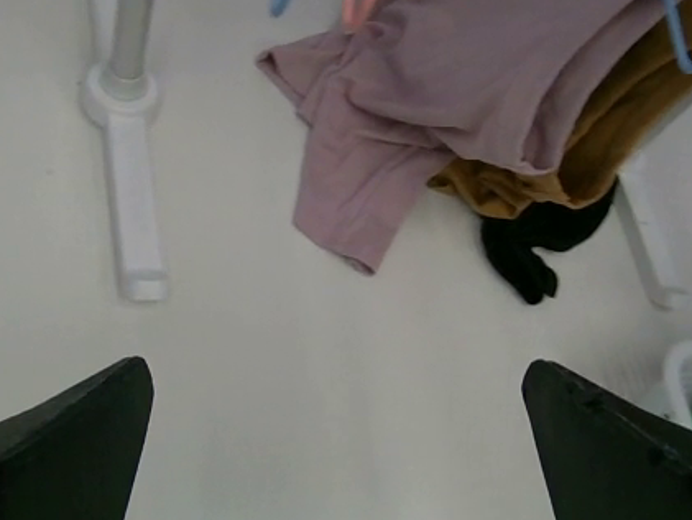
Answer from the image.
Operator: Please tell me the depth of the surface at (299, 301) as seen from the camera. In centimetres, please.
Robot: Approximately 52.1 centimetres.
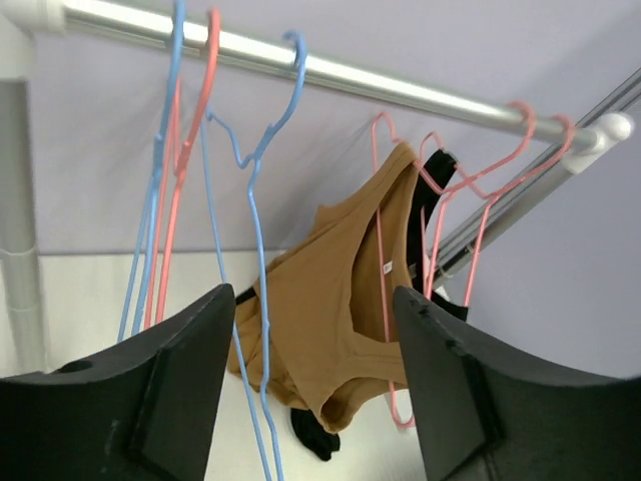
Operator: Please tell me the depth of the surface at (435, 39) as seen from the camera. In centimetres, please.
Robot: Approximately 47.5 centimetres.
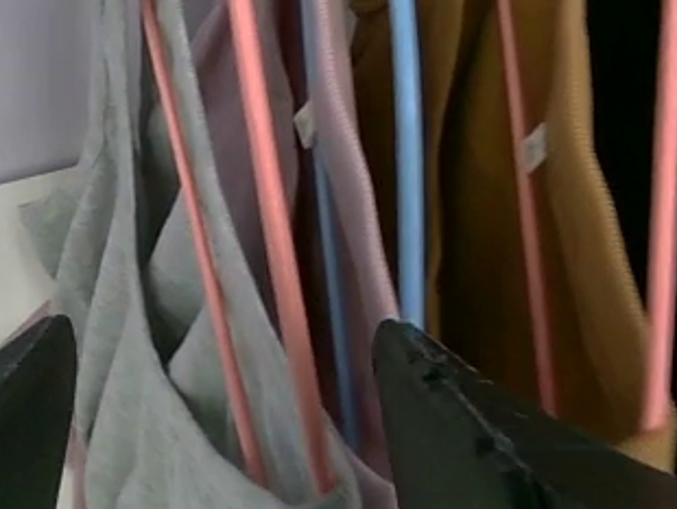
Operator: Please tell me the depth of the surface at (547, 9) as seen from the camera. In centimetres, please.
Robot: Approximately 26.7 centimetres.
